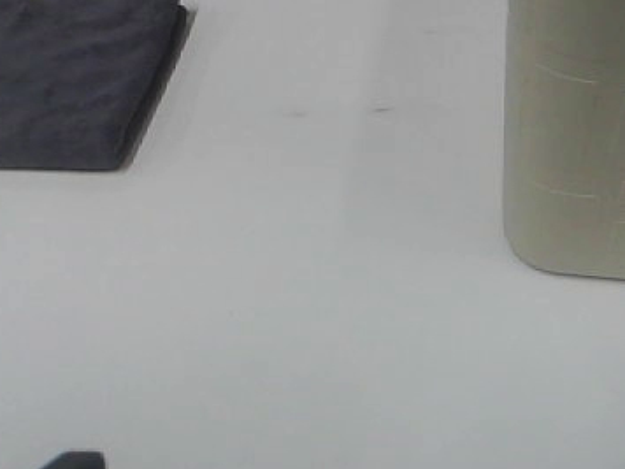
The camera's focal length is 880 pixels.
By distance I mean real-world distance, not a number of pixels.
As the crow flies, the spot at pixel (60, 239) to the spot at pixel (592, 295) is two hundred eighty-nine millimetres.
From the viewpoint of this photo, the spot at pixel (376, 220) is four hundred eighty-seven millimetres away.
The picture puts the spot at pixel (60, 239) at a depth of four hundred ninety-seven millimetres.
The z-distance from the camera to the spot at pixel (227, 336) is four hundred forty-four millimetres.
